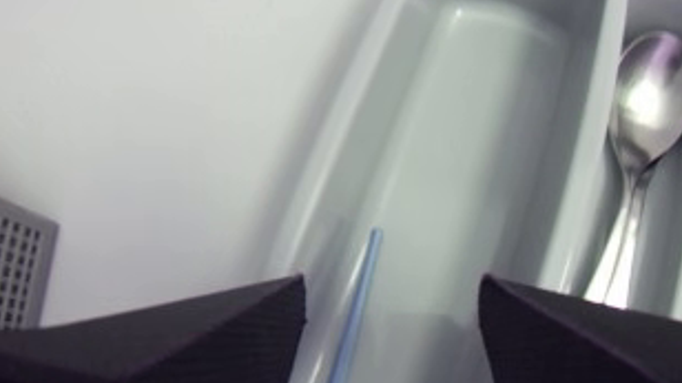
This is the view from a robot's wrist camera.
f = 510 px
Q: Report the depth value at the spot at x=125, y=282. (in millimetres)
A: 223
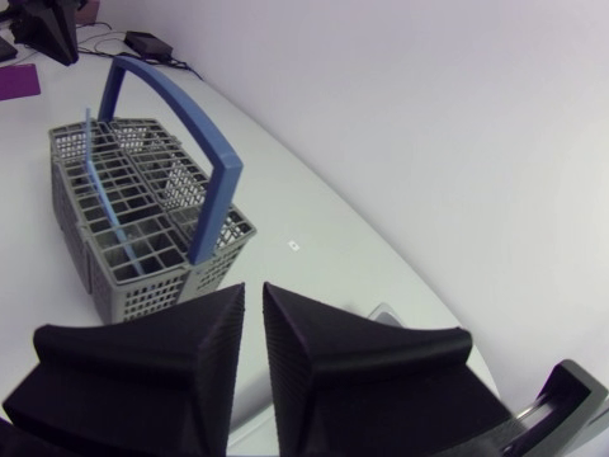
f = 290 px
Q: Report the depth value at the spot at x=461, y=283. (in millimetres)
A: 609
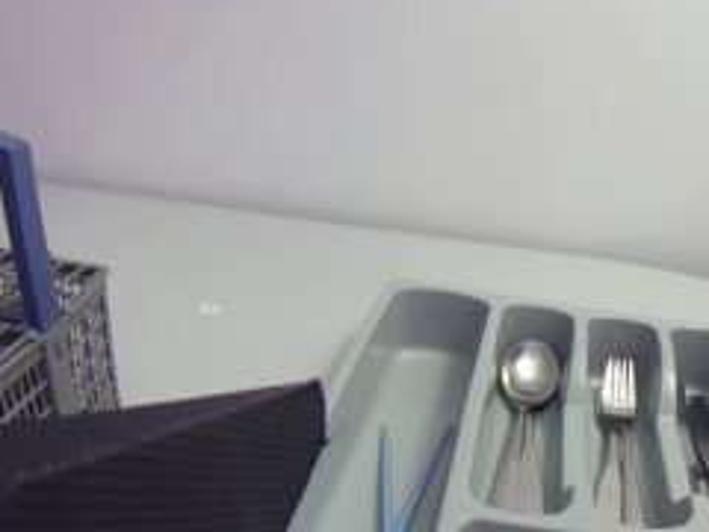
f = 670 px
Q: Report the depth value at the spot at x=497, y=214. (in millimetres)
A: 799
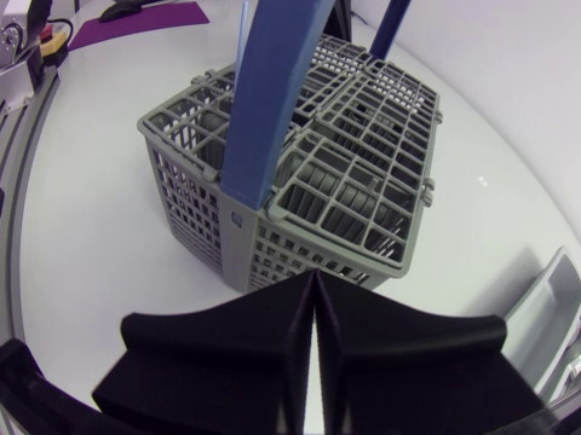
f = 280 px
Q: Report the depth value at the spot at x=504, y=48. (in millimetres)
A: 412
